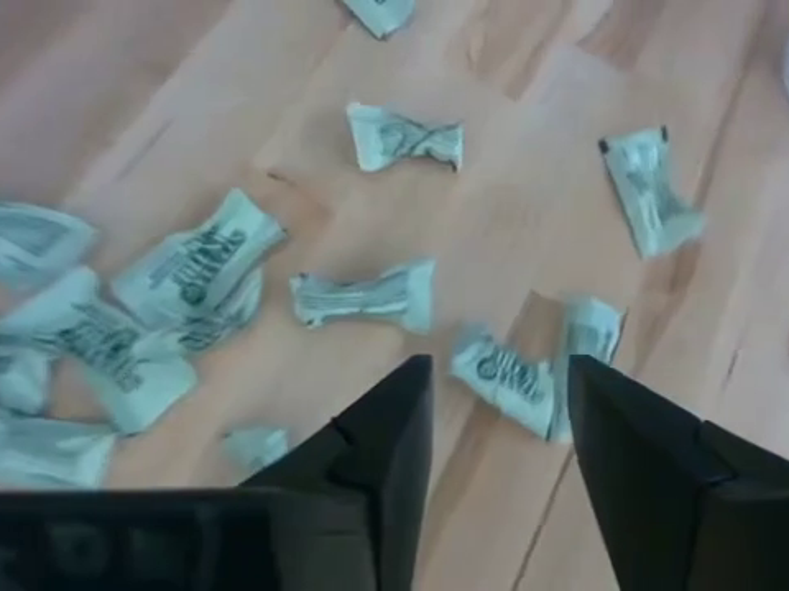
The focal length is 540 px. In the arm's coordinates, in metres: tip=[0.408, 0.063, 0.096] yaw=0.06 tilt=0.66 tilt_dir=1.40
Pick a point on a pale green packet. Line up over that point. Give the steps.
Pale green packet: at (393, 138)
Going straight down, the gripper lands at: (441, 414)
Gap right in the image ≈ -0.023 m
Gap up in the image ≈ 0.113 m
Image right, in the arm's axes = (cos(yaw), sin(yaw)) = (cos(0.06), sin(0.06)) = (0.998, 0.060)
Image up, in the arm's axes = (-sin(yaw), cos(yaw)) = (-0.060, 0.998)
Move = gap right × image right + gap up × image up = -0.023 × (0.998, 0.060) + 0.113 × (-0.060, 0.998) = (-0.030, 0.111) m
Target = tip + move = (0.408, 0.063) + (-0.030, 0.111) = (0.378, 0.174) m
Distance to move = √((-0.030)² + 0.111²) = 0.115 m
Already lined up (within 0.02 m)? 0.115 ≥ 0.02, so no
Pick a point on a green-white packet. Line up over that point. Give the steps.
Green-white packet: at (32, 240)
Going straight down, the gripper lands at: (441, 414)
Gap right in the image ≈ -0.152 m
Gap up in the image ≈ 0.059 m
Image right, in the arm's axes = (cos(yaw), sin(yaw)) = (cos(0.06), sin(0.06)) = (0.998, 0.060)
Image up, in the arm's axes = (-sin(yaw), cos(yaw)) = (-0.060, 0.998)
Move = gap right × image right + gap up × image up = -0.152 × (0.998, 0.060) + 0.059 × (-0.060, 0.998) = (-0.155, 0.050) m
Target = tip + move = (0.408, 0.063) + (-0.155, 0.050) = (0.253, 0.113) m
Distance to move = √((-0.155)² + 0.050²) = 0.163 m
Already lined up (within 0.02 m)? 0.163 ≥ 0.02, so no
